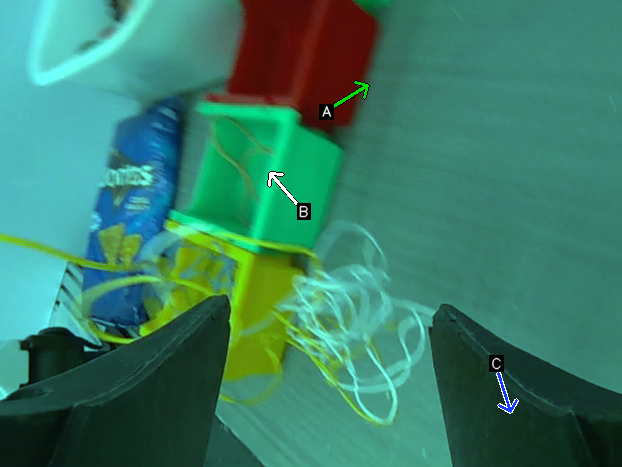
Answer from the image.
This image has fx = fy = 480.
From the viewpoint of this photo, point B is 39.0 cm away.
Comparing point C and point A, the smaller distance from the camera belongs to point C.
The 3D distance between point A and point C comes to 40.2 cm.
